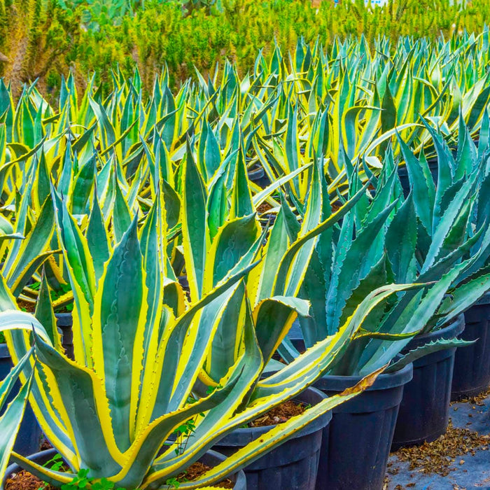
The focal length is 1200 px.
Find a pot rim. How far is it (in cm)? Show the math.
Location: (265, 428)
Opposite edges: (215, 444), (330, 410)
Apparent size = √((330 − 215)² + (444 − 410)²) = 120 px
Actual size ≈ 25.3 cm
Distance from the camera = focal length × actual size / apparent size = 1200 × 25.3 / 120 = 253.0 cm
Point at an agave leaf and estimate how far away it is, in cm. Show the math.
Location: (427, 351)
Opposite edges: (385, 370), (475, 340)
Apparent size = √((475 − 385)² + (370 − 340)²) = 95 px
Actual size ≈ 22.8 cm
Distance from the camera = focal length × actual size / apparent size = 1200 × 22.8 / 95 = 288.0 cm
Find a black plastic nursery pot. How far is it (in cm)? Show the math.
Location: (428, 391)
Opposite edges: (412, 444), (461, 314)
Apparent size = √((461 − 412)² + (444 − 314)²) = 139 px
Actual size ≈ 37.1 cm
Distance from the camera = focal length × actual size / apparent size = 1200 × 37.1 / 139 = 320.3 cm
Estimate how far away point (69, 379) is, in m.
2.221
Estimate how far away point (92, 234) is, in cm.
244.1
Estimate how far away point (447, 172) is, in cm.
335.3
